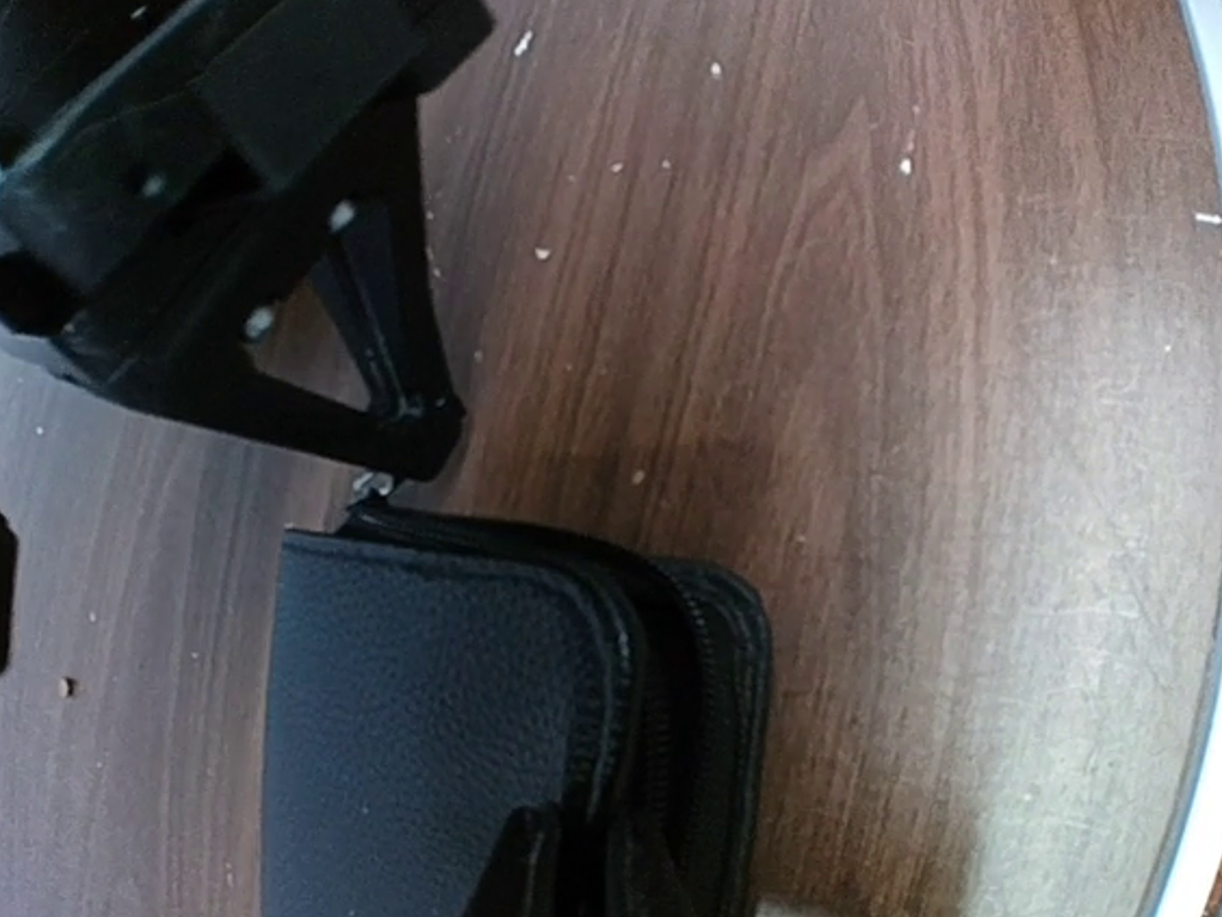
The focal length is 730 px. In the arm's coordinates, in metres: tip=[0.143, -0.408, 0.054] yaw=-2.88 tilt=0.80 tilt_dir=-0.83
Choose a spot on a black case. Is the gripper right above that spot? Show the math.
Black case: at (516, 746)
Where the gripper would land: (578, 844)
Offset right in the picture ≈ -0.009 m
Offset up in the picture ≈ 0.014 m
Picture right, in the arm's axes = (cos(yaw), sin(yaw)) = (cos(-2.88), sin(-2.88)) = (-0.966, -0.259)
Picture up, in the arm's axes = (-sin(yaw), cos(yaw)) = (0.259, -0.966)
Move = offset right × picture right + offset up × picture up = -0.009 × (-0.966, -0.259) + 0.014 × (0.259, -0.966) = (0.012, -0.011) m
Goal = tip + move = (0.143, -0.408) + (0.012, -0.011) = (0.155, -0.419) m
Length of the move = √(0.012² + (-0.011)²) = 0.016 m
Lined up (within 0.02 m)? 0.016 < 0.02, so yes
